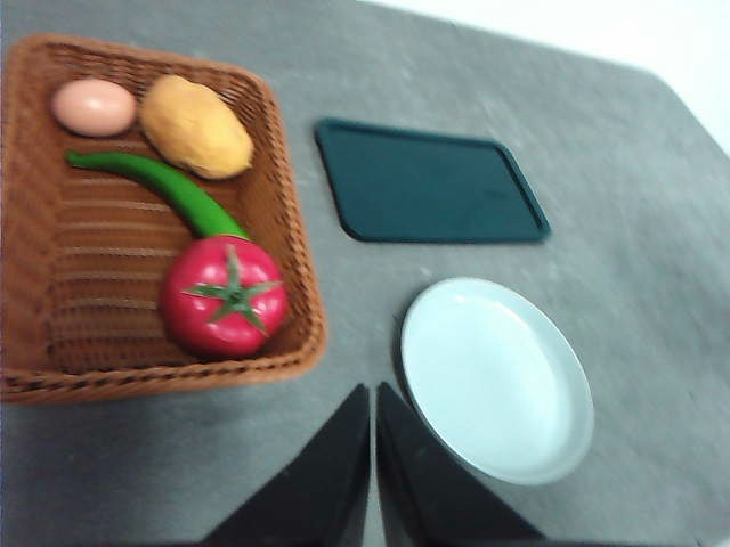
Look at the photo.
Q: If you measured from the camera, would the surface at (607, 162) or the tomato at (222, 300) be closer?
A: the tomato at (222, 300)
Q: Camera distance of the pale pink fruit at (95, 106) in millimetres?
A: around 396 mm
Q: Please compute the straight-line distance between the orange-yellow fruit at (196, 124) and the tomato at (222, 300). In millimetres, please.
A: around 162 mm
Q: Give an estimate of the distance between the pale pink fruit at (95, 106) and the green pepper at (165, 190). In millimetres, please.
A: around 85 mm
Q: Let me know the depth of the brown wicker basket at (294, 300). In millimetres, please.
A: around 362 mm
Q: Estimate the distance that separates the brown wicker basket at (294, 300) and the surface at (67, 122). In millimetres, please.
A: around 224 mm
Q: What depth would a depth sensor at the camera report for the green pepper at (165, 190) in millimetres?
A: around 392 mm
Q: camera distance: the orange-yellow fruit at (196, 124) less than the surface at (650, 42)? Write 1 for yes and 0 for no.
A: 1
